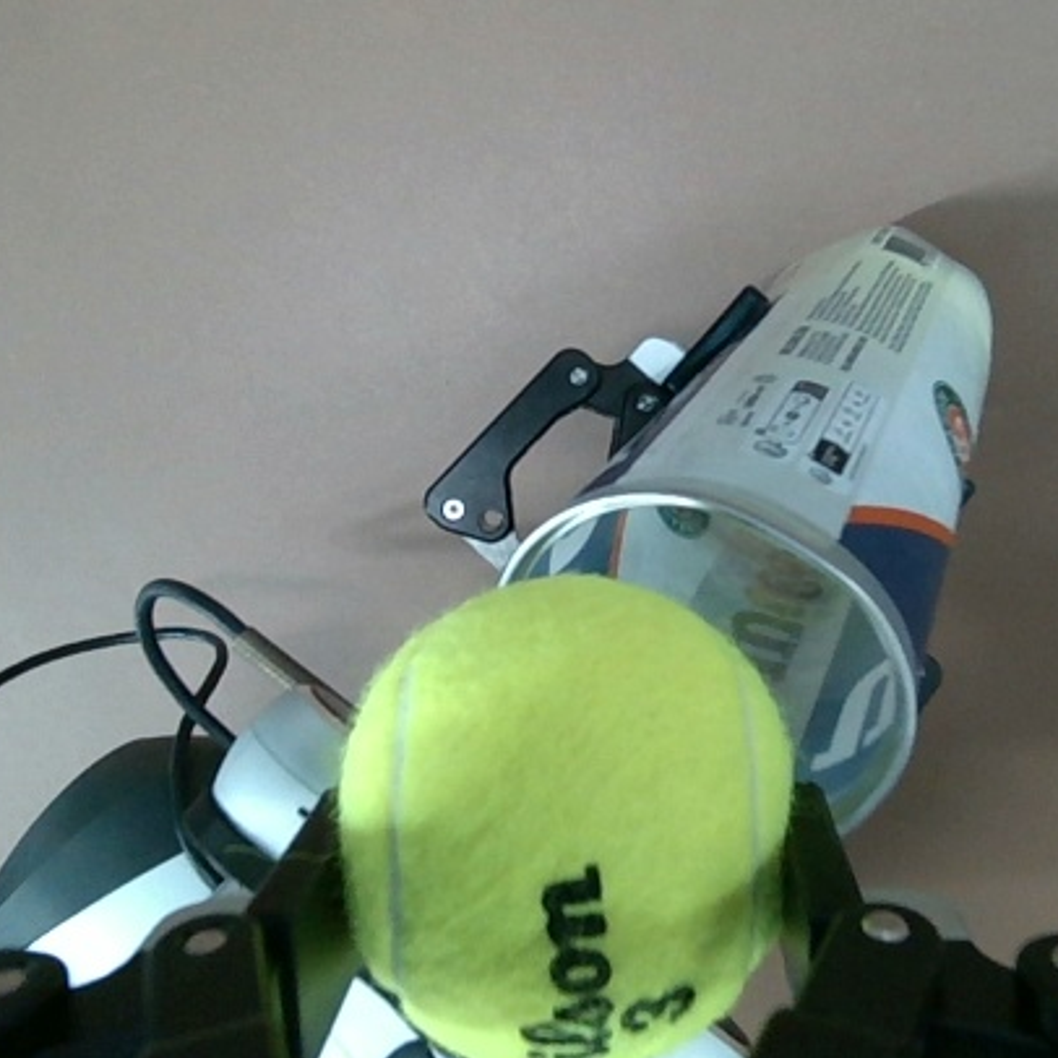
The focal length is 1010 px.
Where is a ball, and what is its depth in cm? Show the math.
Location: (569, 822)
Opposite edges: (337, 827), (788, 827)
Apparent span = 788 - 337 = 451 px
Real span ≈ 5.9 cm
Depth = focal length × real span / apparent span = 1010 × 5.9 / 451 = 13.2 cm
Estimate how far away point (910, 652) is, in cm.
18.1
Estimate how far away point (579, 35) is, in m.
0.362
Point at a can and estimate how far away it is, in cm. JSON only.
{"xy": [856, 444], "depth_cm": 19.7}
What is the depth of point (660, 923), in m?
0.124
